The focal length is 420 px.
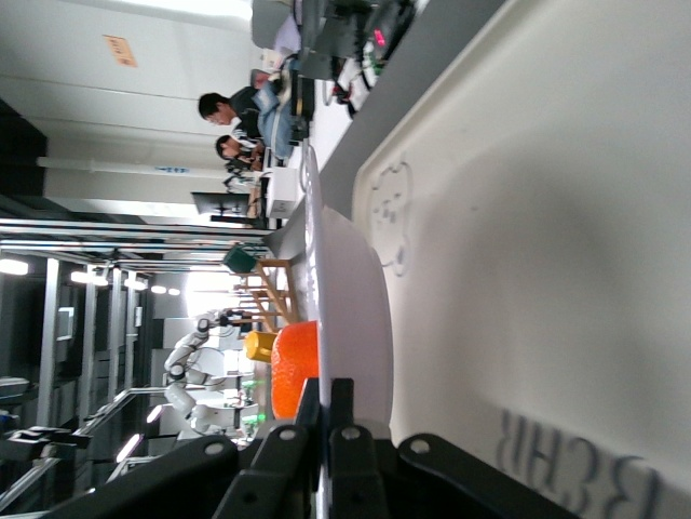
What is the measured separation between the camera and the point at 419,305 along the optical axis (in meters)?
0.279

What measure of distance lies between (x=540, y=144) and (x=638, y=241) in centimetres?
6.2

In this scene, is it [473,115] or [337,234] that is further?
[473,115]

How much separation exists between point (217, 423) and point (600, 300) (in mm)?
2759

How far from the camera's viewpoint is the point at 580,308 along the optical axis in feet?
0.493

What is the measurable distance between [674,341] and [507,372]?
79 millimetres

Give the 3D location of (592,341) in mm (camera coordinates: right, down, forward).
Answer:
(85, 28, 145)

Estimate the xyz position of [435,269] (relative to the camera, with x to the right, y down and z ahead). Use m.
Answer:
(0.054, 0.005, 0.259)

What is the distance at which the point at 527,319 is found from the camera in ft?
0.582

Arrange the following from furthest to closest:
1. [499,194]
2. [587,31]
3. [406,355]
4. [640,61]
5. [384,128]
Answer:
[384,128], [406,355], [499,194], [587,31], [640,61]

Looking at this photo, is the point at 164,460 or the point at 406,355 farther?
the point at 406,355

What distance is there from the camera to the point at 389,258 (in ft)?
1.109

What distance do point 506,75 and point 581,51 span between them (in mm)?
45

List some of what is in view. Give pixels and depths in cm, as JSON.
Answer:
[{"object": "orange", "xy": [293, 368], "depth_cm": 21.7}, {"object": "plate", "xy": [363, 324], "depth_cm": 17.3}, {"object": "tray", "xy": [561, 215], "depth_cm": 16.0}]

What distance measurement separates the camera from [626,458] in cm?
13.0

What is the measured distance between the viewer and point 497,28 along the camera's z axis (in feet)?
0.645

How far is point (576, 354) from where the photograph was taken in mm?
152

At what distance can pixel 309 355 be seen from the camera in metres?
0.219
